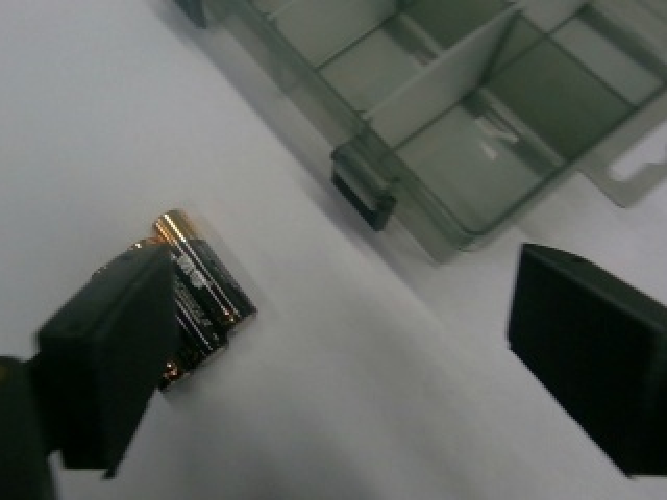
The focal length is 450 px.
(1) Is the batteries at column 199, row 290 more than 30 centimetres from where the picture was taken? Write 1 for yes and 0 for no.
Solution: 0
(2) Is the box at column 484, row 103 more than 50 centimetres from where the picture was taken? Write 1 for yes and 0 for no.
Solution: 0
(3) Is the spot at pixel column 542, row 121 more than 8 centimetres from where the picture was taken? Write 1 for yes and 0 for no.
Solution: 1
(4) Is the spot at pixel column 36, row 73 more than 42 centimetres from where the picture was taken? Write 1 for yes and 0 for no.
Solution: 0
(5) Is the spot at pixel column 647, row 342 more than 4.3 centimetres from where the picture was taken? Write 1 for yes and 0 for no.
Solution: 1
(6) Is the spot at pixel column 501, row 207 more than 9 centimetres from where the picture was taken? Write 1 for yes and 0 for no.
Solution: 1
(7) How far does the box at column 484, row 103 sit from the batteries at column 199, row 290 in cm?
Solution: 13.1 centimetres.
(8) Guess how far the spot at pixel column 422, row 53 is from the lens. I need it in cm.
Solution: 19.0 centimetres.
